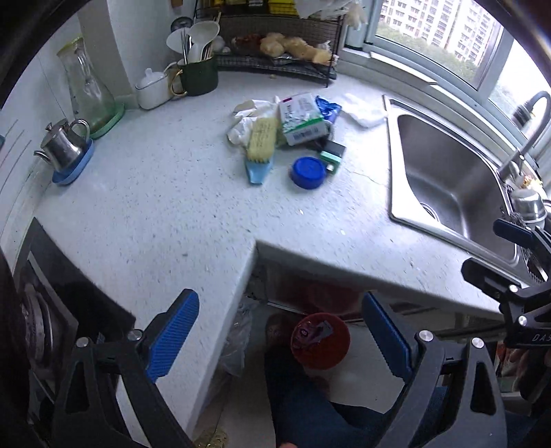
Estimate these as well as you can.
From the lens, pixel (174, 336) is about 76mm away.
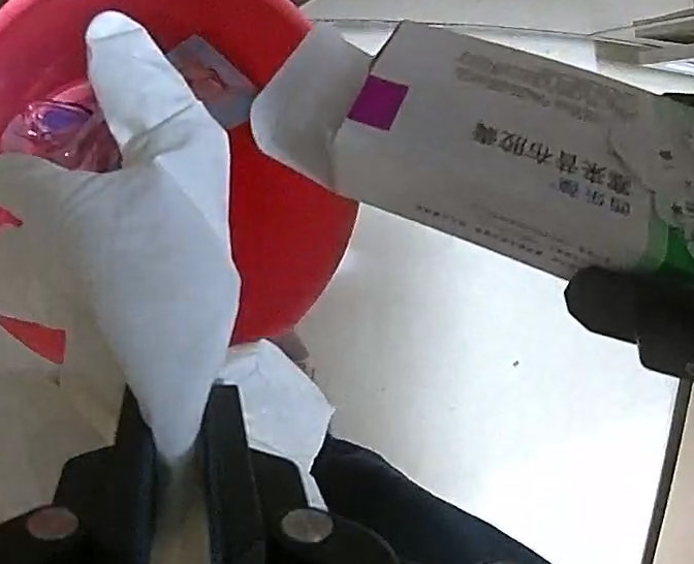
From the lens, pixel (682, 495) is about 1047mm away.
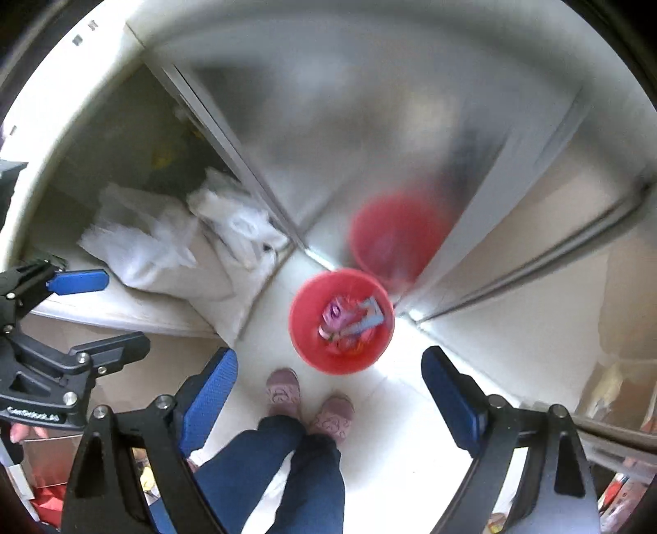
From the lens, pixel (374, 492) is about 577mm away.
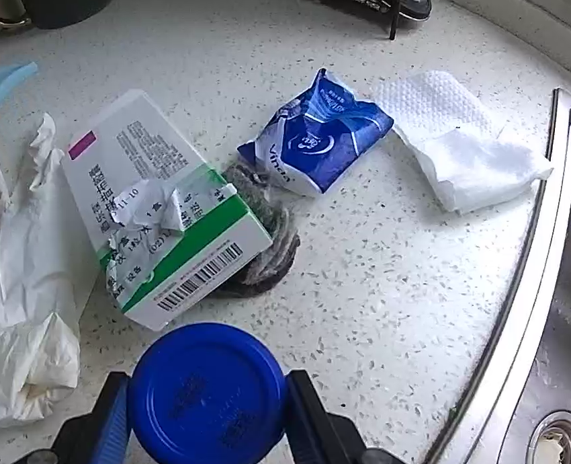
From the lens, pixel (447, 202) is about 211mm away.
